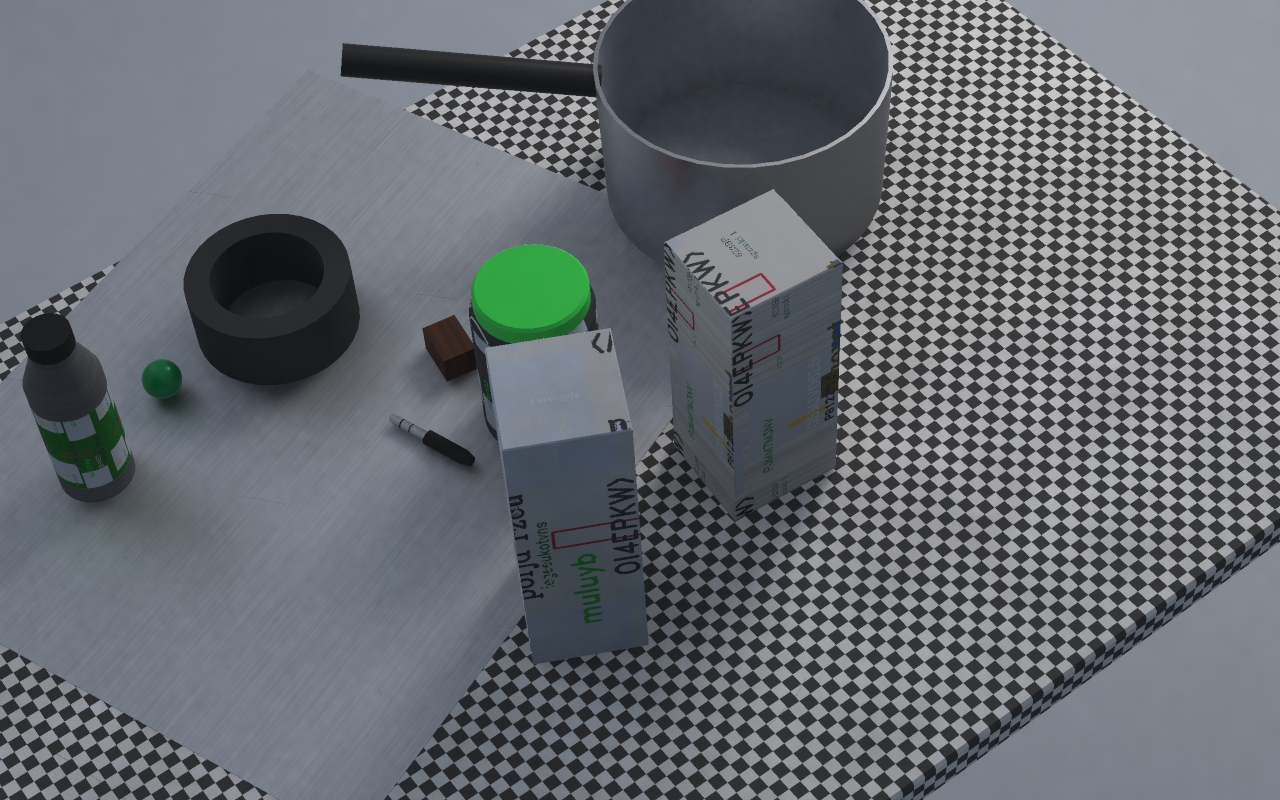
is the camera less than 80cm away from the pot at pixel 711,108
nope
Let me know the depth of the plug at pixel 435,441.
151cm
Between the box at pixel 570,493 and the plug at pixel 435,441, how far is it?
24cm
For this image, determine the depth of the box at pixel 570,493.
129cm
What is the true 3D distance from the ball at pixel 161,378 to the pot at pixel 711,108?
44cm
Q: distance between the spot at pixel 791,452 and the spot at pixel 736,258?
16cm
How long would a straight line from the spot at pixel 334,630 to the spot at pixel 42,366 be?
24cm
